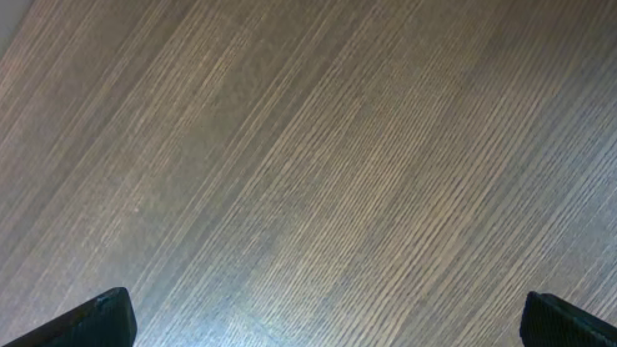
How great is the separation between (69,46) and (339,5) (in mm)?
226

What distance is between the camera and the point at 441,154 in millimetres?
258

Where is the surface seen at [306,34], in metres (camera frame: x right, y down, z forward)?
(-0.001, -0.100, 0.288)

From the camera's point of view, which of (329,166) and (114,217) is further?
(114,217)

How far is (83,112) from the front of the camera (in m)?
0.334

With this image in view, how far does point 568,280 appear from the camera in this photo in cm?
23.4

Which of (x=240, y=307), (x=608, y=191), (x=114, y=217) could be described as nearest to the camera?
(x=608, y=191)

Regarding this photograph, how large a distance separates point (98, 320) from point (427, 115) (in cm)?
22.5

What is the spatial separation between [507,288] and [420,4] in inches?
7.64

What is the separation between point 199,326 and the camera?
0.971ft

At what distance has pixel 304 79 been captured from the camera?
28.6 cm

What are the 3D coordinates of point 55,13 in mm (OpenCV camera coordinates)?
(-211, -134, 348)

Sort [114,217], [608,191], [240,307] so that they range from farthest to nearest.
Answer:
[114,217] > [240,307] > [608,191]

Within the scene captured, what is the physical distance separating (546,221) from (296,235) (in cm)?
16.0

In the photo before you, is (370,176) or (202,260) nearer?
(370,176)

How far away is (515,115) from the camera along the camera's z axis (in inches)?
9.72

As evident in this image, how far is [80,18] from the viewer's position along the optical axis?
0.341 m

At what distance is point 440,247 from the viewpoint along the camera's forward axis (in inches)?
10.03

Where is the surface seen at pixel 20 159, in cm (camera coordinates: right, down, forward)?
(-23.5, -1.2, 34.7)

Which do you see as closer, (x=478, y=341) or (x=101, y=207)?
(x=478, y=341)

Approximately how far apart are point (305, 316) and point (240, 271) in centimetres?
5.5

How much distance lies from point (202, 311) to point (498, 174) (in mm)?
223

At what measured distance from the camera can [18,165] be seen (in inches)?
13.68
